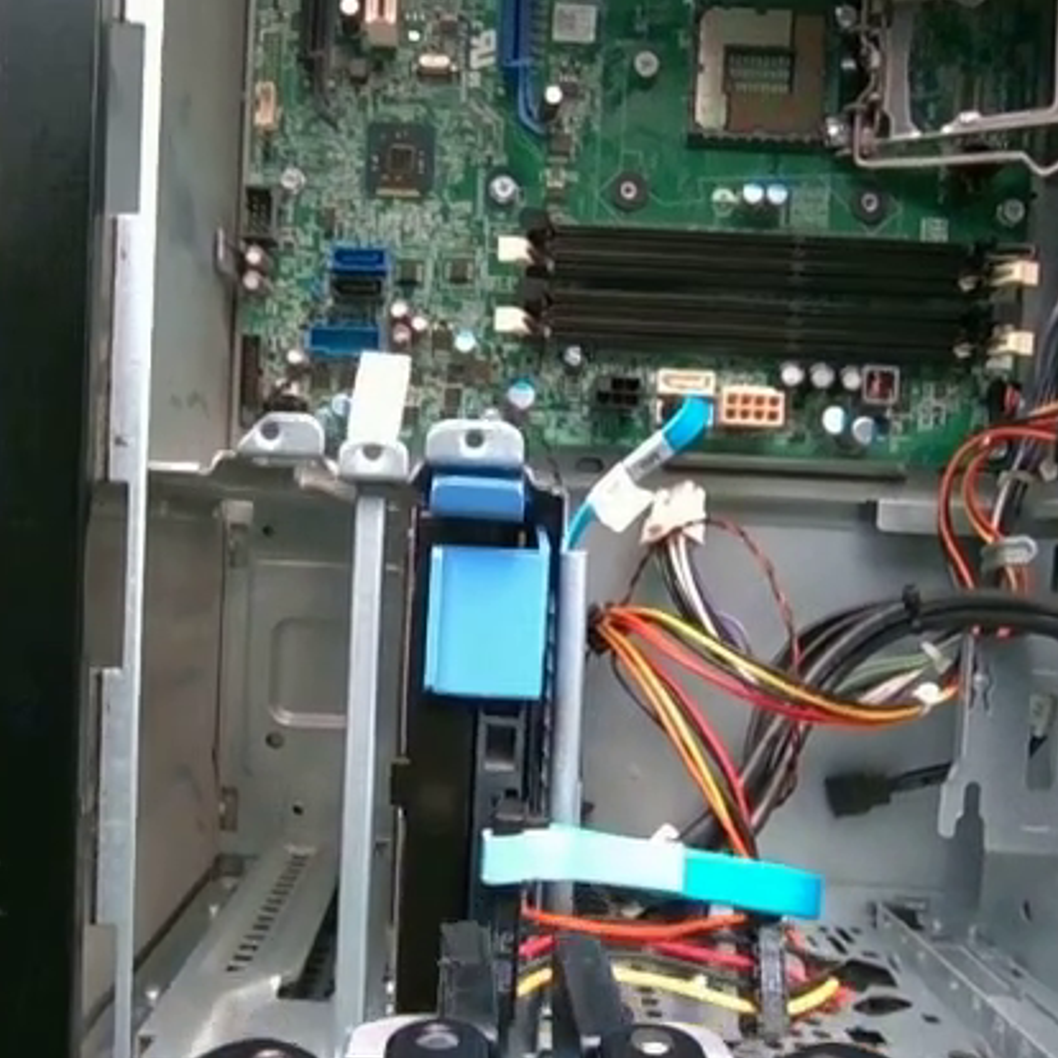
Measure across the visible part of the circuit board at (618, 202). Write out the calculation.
Physical span ≈ 24.4 cm
Edges: (248, 189), (1027, 218)
Span in pixels = √((1027 - 248)² + (218 - 189)²) = 780 px
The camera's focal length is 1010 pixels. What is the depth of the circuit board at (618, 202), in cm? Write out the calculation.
Depth = focal length × physical span / span in pixels = 1010 × 24.4 / 780 = 31.6 cm
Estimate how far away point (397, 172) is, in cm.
31.8
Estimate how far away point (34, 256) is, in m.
0.164
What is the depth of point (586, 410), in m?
0.320
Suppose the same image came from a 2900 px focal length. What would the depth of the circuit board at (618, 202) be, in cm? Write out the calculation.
Depth = focal length × physical span / span in pixels = 2900 × 24.4 / 780 = 90.7 cm
